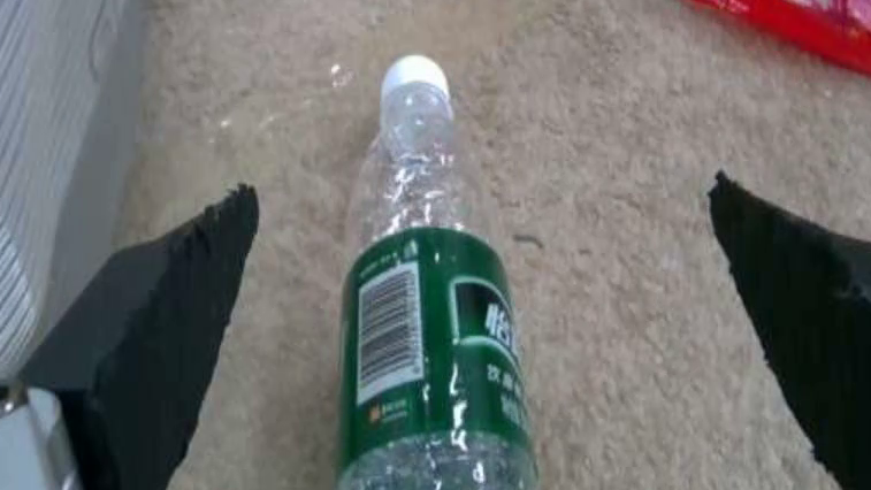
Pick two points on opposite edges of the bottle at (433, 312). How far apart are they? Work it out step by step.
True span ≈ 5.7 cm
Opposite edges: (342, 312), (513, 312)
Span in pixels = 513 − 342 = 171 px
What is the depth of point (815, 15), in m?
0.35
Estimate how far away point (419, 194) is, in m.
0.20
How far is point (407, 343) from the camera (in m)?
0.17
